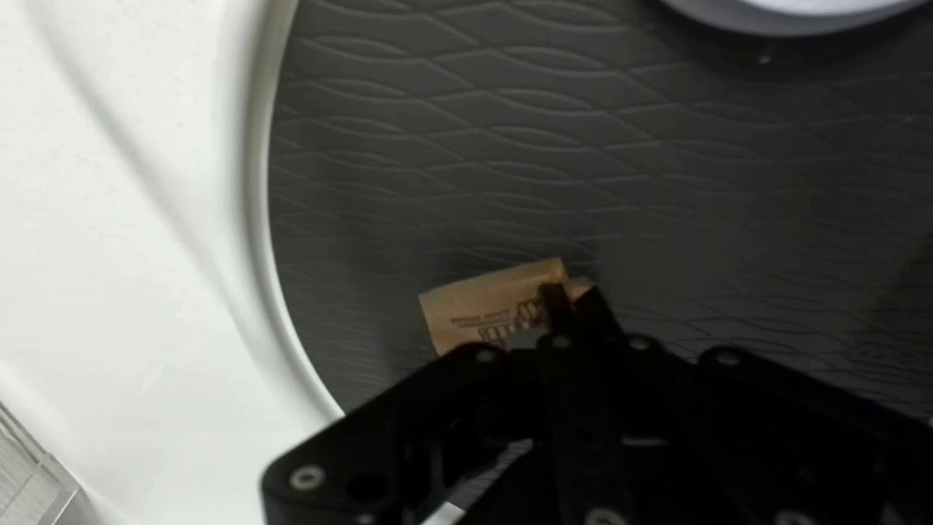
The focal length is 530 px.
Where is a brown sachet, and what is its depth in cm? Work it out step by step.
Pixel: (474, 306)
Edge pixels: (428, 331), (590, 289)
Apparent size = sqrt((590 - 428)^2 + (331 - 289)^2) = 167 px
Real size ≈ 5.2 cm
Distance from the camera = focal length * real size / apparent size = 530 * 5.2 / 167 = 16.5 cm
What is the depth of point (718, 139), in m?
0.133
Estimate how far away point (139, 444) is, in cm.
31.7
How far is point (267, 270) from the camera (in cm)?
18.6
